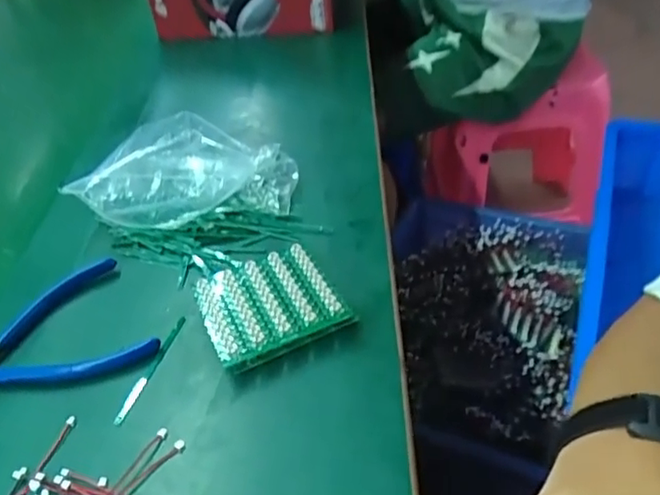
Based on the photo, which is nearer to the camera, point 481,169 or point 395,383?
point 395,383

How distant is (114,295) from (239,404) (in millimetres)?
157

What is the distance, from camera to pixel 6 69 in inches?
49.90

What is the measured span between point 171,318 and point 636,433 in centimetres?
30.5

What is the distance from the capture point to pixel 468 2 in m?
1.225

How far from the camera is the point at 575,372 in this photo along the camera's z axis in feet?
2.951

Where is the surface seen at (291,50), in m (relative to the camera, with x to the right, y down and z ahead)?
(-0.056, -0.286, 0.874)

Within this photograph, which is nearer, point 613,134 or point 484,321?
point 484,321

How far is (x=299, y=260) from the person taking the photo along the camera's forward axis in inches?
17.17

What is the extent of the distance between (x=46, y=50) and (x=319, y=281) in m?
1.199

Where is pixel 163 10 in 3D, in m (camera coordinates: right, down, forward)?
(-0.230, -0.329, 0.837)

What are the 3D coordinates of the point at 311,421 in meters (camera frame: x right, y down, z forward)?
(-0.011, 0.103, 0.359)

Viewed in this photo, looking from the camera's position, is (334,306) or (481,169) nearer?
(334,306)

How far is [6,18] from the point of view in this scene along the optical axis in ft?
4.173

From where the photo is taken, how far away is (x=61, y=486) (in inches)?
13.17

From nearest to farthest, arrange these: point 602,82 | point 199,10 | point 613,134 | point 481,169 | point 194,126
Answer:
1. point 194,126
2. point 199,10
3. point 613,134
4. point 602,82
5. point 481,169

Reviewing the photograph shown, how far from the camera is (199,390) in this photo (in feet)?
1.239

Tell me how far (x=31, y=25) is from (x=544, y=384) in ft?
4.108

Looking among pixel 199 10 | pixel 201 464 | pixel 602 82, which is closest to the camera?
pixel 201 464

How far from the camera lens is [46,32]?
132.4cm

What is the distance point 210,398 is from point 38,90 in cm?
113.5

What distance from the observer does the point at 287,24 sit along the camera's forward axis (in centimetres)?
83.6

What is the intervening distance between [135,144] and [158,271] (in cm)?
12.1
